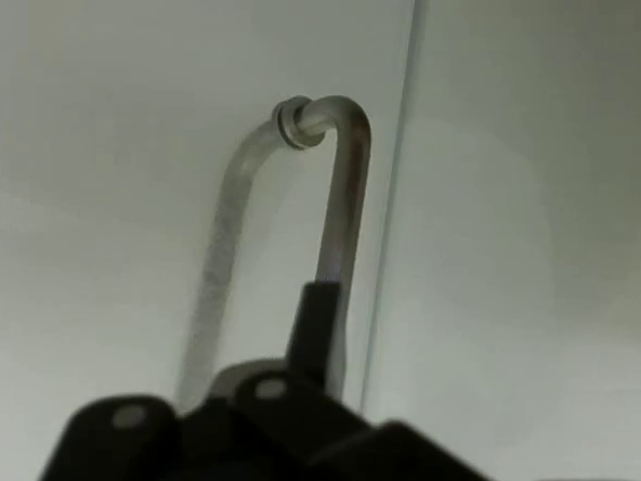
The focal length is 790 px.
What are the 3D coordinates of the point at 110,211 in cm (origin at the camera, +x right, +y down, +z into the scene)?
(-11.3, -1.6, 44.9)

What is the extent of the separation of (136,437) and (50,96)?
1.161 feet

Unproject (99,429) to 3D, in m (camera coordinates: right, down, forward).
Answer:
(-0.028, 0.025, 0.108)

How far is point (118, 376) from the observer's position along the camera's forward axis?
45.2 cm

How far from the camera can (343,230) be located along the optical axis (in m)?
0.416

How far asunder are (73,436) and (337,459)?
37 millimetres

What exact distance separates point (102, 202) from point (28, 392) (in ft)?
0.344

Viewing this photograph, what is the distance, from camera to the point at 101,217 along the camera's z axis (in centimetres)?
44.6

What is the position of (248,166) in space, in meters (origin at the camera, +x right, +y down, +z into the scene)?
(-0.043, -0.046, 0.499)

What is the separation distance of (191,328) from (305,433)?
0.382 meters

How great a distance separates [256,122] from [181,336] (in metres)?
0.139

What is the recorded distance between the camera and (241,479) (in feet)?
0.379

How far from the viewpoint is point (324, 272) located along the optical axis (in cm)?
40.8

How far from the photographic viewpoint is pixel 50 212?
429 mm

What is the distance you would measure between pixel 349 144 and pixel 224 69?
10.3cm

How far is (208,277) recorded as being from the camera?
0.488 metres

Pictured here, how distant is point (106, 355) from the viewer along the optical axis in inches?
17.71

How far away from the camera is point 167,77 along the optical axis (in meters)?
0.465
